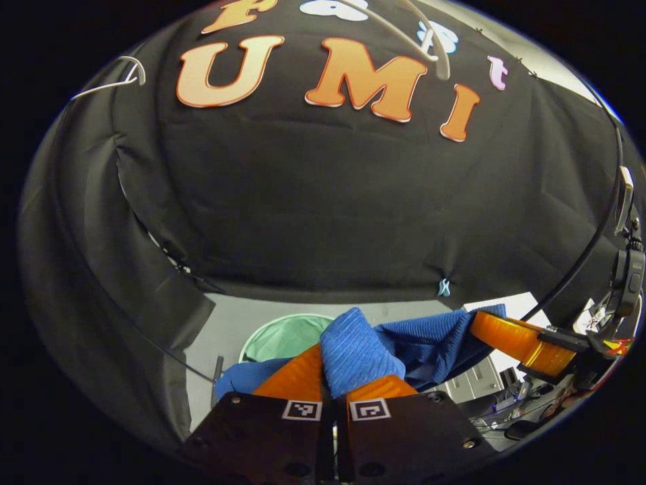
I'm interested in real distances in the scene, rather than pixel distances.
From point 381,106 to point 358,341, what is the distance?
2.203 ft

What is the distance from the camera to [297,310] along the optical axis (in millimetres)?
1061

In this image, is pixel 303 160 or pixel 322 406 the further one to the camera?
pixel 303 160

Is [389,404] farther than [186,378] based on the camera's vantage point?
No

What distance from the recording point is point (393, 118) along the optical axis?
535mm

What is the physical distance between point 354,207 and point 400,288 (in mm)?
677

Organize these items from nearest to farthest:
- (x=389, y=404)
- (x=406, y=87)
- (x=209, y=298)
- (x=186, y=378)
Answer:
(x=389, y=404), (x=406, y=87), (x=186, y=378), (x=209, y=298)

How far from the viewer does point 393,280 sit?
1.097 m

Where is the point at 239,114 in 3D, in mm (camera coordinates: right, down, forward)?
(-249, -418, 486)

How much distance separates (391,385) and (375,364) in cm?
1.8

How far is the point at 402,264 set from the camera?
1009 mm

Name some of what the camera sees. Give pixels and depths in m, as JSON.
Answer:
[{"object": "blue knit garment", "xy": [363, 347], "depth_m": 0.110}]

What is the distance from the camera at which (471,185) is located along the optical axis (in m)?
0.719

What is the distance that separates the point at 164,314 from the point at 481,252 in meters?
1.668

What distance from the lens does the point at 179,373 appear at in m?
0.597

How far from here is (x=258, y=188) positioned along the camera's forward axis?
67.5cm

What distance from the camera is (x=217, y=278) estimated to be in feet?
3.187

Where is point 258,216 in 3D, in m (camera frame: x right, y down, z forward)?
(-0.237, -0.107, 0.754)
